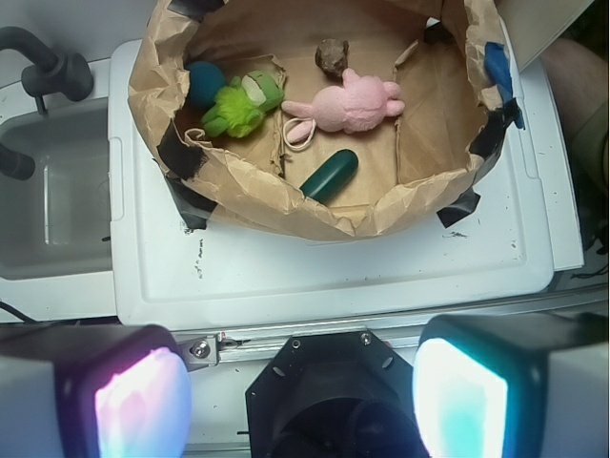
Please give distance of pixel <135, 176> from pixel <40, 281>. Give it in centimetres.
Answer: 15.1
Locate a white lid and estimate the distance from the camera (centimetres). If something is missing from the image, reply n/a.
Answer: <334, 272>, 28.6 cm
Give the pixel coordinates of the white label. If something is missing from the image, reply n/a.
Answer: n/a
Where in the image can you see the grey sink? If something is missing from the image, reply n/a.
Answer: <48, 191>
